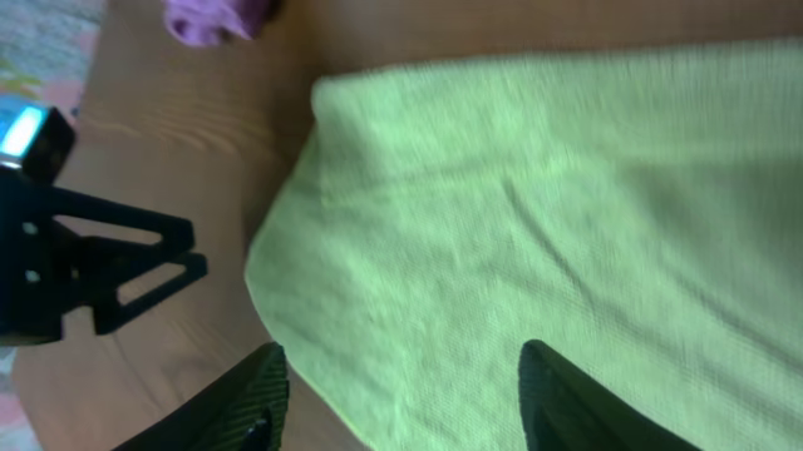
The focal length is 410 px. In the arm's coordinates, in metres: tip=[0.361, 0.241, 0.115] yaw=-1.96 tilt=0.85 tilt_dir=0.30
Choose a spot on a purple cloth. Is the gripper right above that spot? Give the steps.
Purple cloth: at (198, 19)
Going straight down, the gripper lands at: (550, 338)
Error right in the picture: about -0.289 m
Error up in the picture: about 0.273 m
Picture right, in the arm's axes = (cos(yaw), sin(yaw)) = (cos(-1.96), sin(-1.96)) = (-0.379, -0.925)
Picture up, in the arm's axes = (-sin(yaw), cos(yaw)) = (0.925, -0.379)
Move = error right * picture right + error up * picture up = -0.289 * (-0.379, -0.925) + 0.273 * (0.925, -0.379) = (0.362, 0.164) m
Target = tip + move = (0.361, 0.241) + (0.362, 0.164) = (0.723, 0.405) m
Length of the move = sqrt(0.362^2 + 0.164^2) = 0.397 m
Lined up (within 0.02 m)? 0.397 >= 0.02, so no
